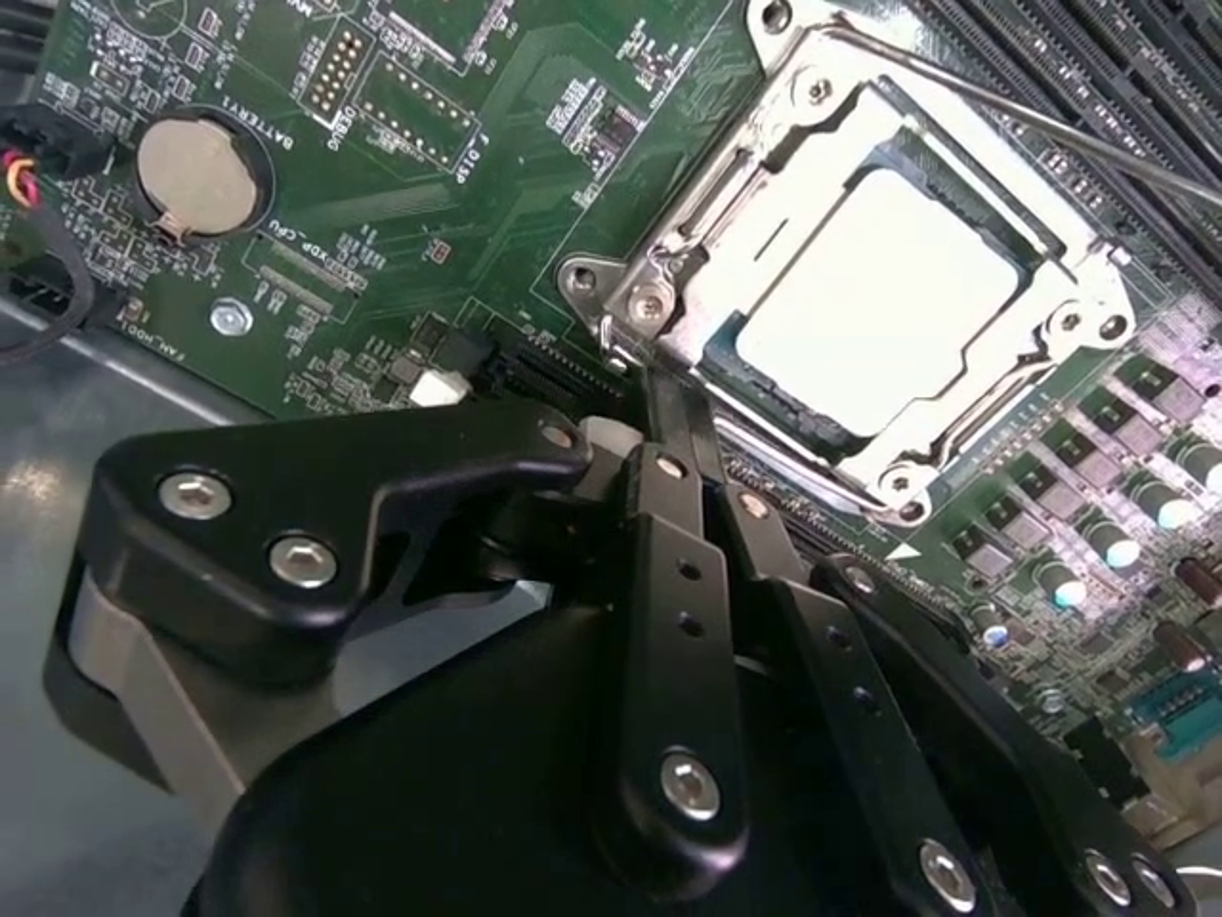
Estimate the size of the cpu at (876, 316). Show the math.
Physical size ~ 4.4 cm
Endpoints: (805, 404), (955, 219)
Apparent size = sqrt((955 - 805)**2 + (404 - 219)**2) = 238 px
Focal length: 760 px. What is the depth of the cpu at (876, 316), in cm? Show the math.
Depth = focal length * physical size / apparent size = 760 * 4.4 / 238 = 14.1 cm
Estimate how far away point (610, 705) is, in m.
0.071
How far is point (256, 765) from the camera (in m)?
0.063
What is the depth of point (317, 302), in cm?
15.1
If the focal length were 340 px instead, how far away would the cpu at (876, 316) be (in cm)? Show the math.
Depth = focal length * physical size / apparent size = 340 * 4.4 / 238 = 6.3 cm
